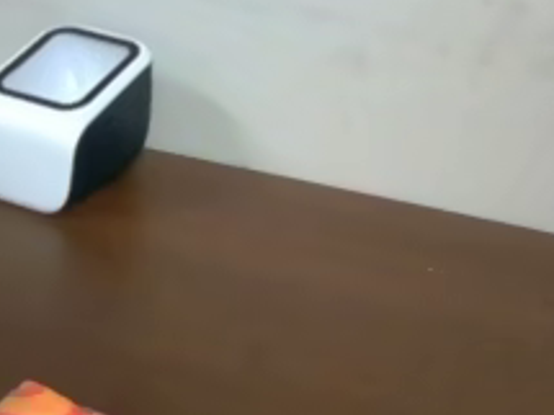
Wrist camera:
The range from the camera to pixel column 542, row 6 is 22.0 inches.
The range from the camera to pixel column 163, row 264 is 20.0 inches.
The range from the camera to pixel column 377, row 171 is 25.0 inches.
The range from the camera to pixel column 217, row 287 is 19.3 inches.
